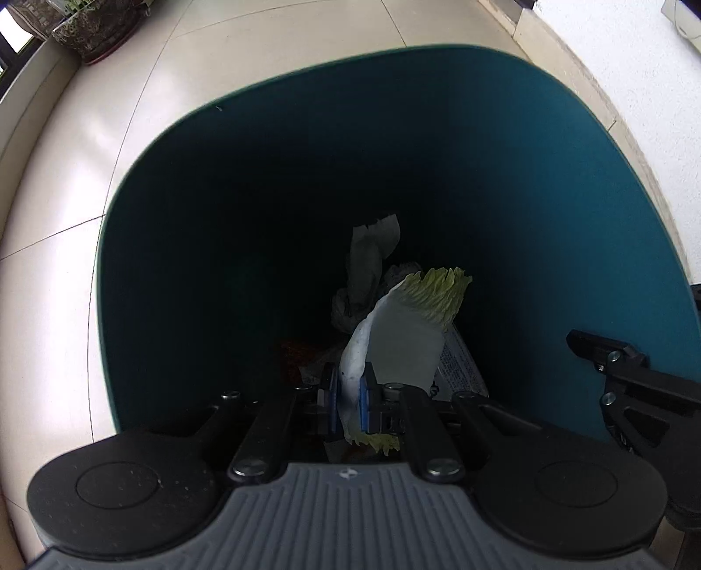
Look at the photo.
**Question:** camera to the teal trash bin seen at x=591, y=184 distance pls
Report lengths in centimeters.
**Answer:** 12

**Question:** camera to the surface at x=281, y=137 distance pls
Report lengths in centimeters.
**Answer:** 15

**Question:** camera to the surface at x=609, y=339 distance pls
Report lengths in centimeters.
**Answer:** 13

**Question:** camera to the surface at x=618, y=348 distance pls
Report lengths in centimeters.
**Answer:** 12

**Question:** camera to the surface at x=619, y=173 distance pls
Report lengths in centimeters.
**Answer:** 10

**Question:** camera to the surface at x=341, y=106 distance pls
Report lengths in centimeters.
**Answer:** 14

